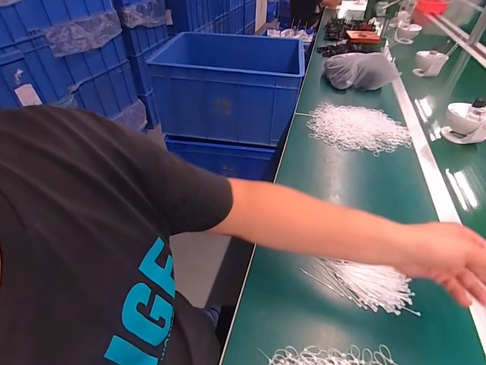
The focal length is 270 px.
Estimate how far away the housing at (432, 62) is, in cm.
114.0
